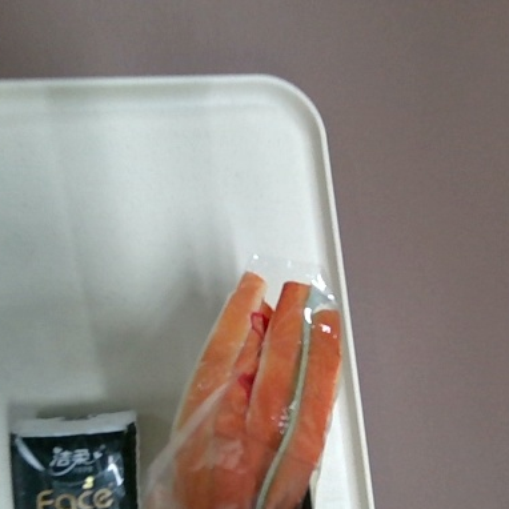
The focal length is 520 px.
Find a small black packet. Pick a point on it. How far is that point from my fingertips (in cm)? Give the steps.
Where the fingertips would meet: pixel (252, 497), depth ≈ 15.5 cm
Small black packet: pixel (73, 484), depth ≈ 22.7 cm
Forward = object depth - fingertip depth = 22.7 - 15.5 = 7.2 cm
Right of the fingertips ≈ -8.4 cm
Down from the fingertips ≈ 1.9 cm
Total distance = √(forward² + right² + down²) = √(7.2² + (-8.4)² + 1.9²) = 11.2 cm
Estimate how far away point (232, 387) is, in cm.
14.0
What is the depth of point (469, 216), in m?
0.315
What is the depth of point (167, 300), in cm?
26.5
